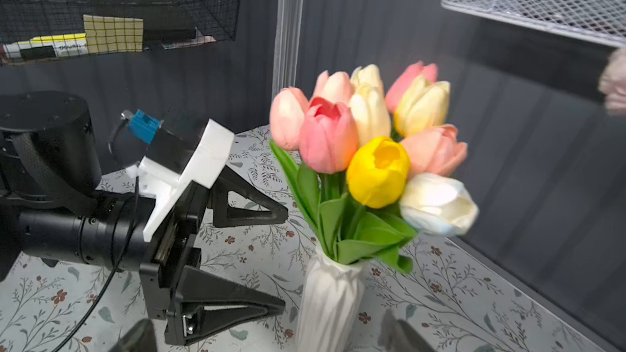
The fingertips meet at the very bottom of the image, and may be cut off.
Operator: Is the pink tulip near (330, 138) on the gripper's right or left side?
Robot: Right!
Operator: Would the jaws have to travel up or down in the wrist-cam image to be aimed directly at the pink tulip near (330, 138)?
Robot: Go up to aim at the pink tulip near (330, 138).
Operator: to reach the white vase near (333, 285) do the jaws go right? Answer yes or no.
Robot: Yes.
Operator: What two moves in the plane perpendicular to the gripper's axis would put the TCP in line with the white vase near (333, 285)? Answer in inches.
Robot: To center the white vase near (333, 285) on the tool axis, the gripper moves 2.1 in to the right and 5.5 in down.
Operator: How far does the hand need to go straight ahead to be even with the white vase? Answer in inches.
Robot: 5.9 in or so.
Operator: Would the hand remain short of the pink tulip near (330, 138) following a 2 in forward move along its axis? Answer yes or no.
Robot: Yes.
